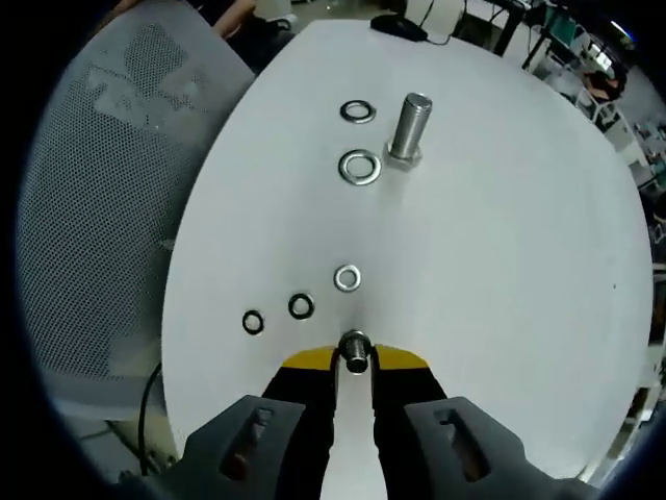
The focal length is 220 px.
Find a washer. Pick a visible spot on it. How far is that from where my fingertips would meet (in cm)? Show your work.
Where the fingertips would meet: at (365, 339), depth ≈ 12.8 cm
Washer: at (357, 153), depth ≈ 17.9 cm
Forward = object depth − fingertip depth = 17.9 − 12.8 = 5.1 cm
Right of the fingertips ≈ -0.2 cm
Down from the fingertips ≈ -13.9 cm
Straight-line distance = √(forward² + right² + down²) = √(5.1² + (-0.2)² + (-13.9)²) = 14.8 cm
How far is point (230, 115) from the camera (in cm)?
22.0
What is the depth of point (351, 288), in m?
0.15
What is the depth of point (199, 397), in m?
0.13
